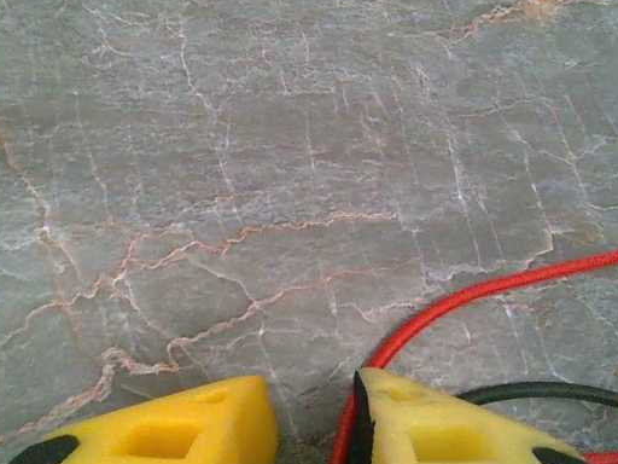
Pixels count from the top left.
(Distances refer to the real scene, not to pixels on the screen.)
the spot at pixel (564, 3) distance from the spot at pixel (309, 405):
16.0 cm
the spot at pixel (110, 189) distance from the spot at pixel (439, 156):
8.9 cm
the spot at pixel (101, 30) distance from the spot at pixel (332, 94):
6.5 cm
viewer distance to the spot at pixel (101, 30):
12.3 cm
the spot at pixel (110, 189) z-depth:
11.2 cm
